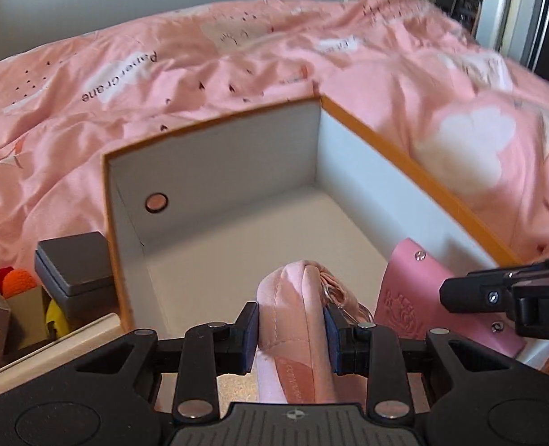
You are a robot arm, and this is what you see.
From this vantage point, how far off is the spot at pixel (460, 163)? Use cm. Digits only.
30.6

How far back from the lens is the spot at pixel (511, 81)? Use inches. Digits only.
17.3

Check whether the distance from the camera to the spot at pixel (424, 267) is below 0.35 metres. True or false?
True.

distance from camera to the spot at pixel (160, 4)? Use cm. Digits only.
133.7

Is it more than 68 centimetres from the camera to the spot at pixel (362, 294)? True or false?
False.

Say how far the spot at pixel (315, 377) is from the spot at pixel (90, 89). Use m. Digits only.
0.648

